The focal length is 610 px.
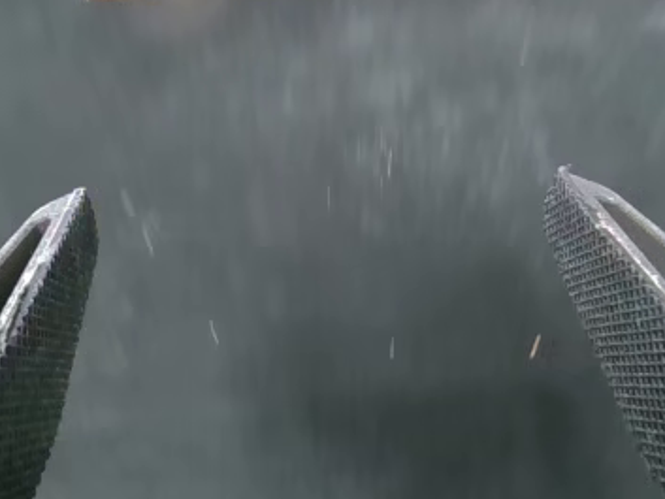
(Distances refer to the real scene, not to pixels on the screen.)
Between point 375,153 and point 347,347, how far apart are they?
0.106m

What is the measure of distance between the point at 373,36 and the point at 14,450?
0.326 metres

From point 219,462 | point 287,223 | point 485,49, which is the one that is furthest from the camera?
point 485,49

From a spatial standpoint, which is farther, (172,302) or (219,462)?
(172,302)

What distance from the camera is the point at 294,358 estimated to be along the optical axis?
0.263 metres

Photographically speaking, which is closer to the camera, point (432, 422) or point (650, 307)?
point (650, 307)

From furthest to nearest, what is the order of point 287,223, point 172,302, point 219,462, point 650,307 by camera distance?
point 287,223, point 172,302, point 219,462, point 650,307

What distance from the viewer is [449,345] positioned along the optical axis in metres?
0.266

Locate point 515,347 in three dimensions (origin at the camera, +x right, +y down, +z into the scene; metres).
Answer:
(0.075, 0.041, 0.265)

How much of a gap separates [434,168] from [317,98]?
77 mm

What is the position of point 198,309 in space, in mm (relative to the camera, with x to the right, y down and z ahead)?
(-61, 27, 275)

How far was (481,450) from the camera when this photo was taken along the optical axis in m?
0.244

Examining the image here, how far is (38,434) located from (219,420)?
0.545 feet

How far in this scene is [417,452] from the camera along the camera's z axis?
0.802 feet

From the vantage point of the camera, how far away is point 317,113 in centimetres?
33.2

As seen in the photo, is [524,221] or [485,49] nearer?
[524,221]

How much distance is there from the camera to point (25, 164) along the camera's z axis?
12.53 inches

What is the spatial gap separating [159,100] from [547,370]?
0.800ft

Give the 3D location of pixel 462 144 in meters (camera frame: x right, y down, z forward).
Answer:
(0.066, -0.055, 0.319)

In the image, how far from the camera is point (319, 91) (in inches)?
13.37

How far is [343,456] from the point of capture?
0.798 ft

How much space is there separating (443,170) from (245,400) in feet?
0.489

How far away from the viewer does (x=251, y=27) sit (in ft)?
1.210
